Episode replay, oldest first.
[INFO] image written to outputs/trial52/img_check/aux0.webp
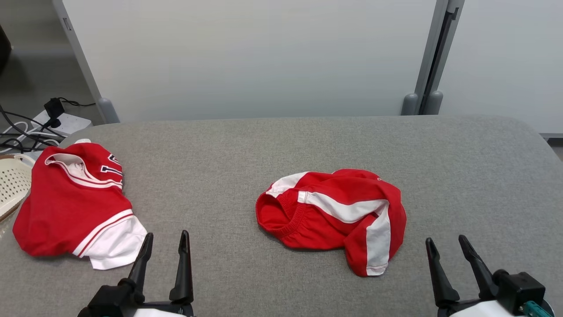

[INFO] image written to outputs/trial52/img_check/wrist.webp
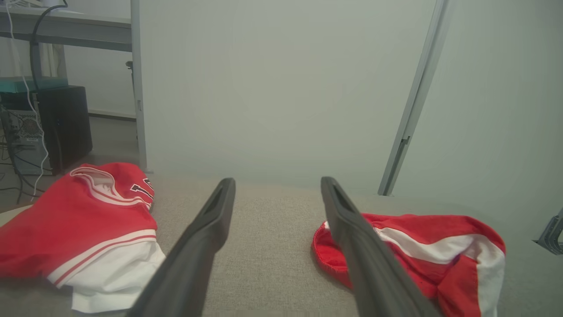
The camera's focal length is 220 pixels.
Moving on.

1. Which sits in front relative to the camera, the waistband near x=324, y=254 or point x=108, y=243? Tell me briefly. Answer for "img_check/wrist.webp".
Point x=108, y=243, it seems.
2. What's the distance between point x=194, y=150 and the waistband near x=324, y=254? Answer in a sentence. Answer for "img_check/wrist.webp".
That's roughly 24.9 inches.
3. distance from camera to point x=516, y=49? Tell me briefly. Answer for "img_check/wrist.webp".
28.2 inches, roughly.
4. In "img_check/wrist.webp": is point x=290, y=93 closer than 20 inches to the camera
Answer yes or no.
No.
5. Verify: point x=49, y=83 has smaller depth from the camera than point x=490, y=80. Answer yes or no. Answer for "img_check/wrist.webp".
No.
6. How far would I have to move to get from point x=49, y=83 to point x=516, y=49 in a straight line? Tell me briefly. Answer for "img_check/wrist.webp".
Roughly 79.0 inches.
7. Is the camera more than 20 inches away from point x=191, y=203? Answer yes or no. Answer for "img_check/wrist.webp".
No.
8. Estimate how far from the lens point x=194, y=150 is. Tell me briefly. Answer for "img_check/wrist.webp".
Roughly 30.7 inches from the viewpoint.
